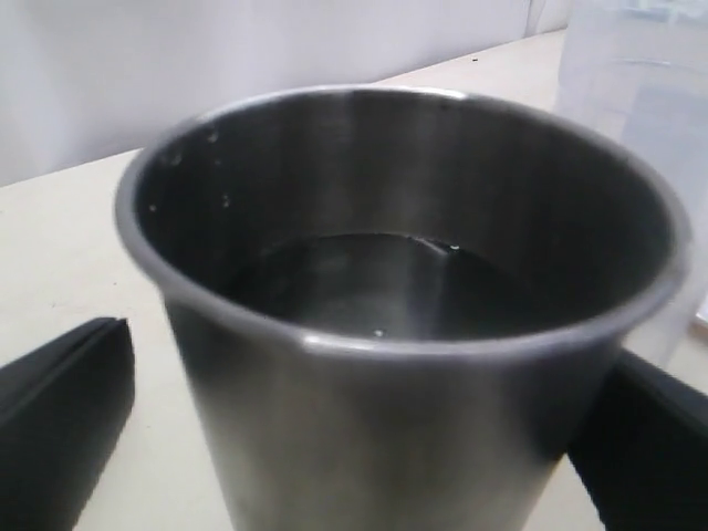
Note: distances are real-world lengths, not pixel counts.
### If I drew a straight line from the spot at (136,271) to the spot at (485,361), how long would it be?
roughly 28.0 cm

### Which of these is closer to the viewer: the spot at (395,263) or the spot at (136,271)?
the spot at (395,263)

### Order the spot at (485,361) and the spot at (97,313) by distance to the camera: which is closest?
the spot at (485,361)

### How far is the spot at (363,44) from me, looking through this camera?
roughly 57.8 cm

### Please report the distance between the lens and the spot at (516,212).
roughly 12.7 cm

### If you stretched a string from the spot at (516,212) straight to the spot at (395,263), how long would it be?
roughly 3.5 cm

